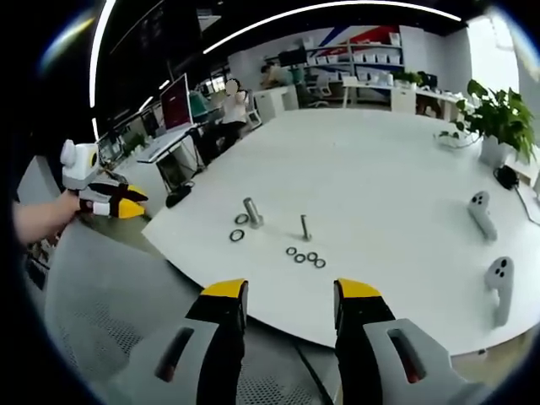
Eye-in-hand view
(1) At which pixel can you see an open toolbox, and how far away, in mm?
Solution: I can't see the open toolbox here.
